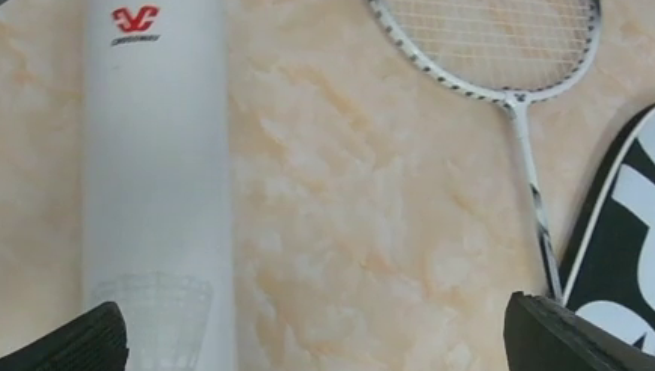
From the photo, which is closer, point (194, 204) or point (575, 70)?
point (194, 204)

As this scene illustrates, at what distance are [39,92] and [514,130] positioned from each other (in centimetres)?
28.2

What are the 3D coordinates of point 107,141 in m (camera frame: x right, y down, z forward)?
(-0.093, -0.019, 0.275)

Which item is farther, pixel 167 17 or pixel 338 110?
pixel 338 110

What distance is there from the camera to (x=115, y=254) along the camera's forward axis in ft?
0.849

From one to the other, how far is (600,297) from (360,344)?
0.162 meters

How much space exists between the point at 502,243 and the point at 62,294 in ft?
0.828

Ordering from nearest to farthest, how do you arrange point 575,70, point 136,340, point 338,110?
point 136,340 → point 338,110 → point 575,70

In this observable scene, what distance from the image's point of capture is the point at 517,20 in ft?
1.478

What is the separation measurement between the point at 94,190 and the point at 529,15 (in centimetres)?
32.3

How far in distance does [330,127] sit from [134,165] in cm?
13.5

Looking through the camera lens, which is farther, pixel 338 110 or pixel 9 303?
pixel 338 110

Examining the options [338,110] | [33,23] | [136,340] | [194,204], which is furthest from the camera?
[338,110]

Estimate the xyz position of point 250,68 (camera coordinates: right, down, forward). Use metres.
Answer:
(-0.043, -0.064, 0.365)

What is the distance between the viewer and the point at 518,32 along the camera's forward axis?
1.470 feet

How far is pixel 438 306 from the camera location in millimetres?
371

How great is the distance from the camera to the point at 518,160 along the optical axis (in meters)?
0.421

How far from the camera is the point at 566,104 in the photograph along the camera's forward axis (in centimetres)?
45.2

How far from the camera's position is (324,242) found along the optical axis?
0.354m

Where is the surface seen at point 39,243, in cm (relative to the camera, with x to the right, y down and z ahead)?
(-13.3, 2.7, 29.9)

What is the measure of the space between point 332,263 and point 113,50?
15.4 cm

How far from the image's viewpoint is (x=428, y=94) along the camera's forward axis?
0.408m

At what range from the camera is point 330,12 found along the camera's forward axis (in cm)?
39.5
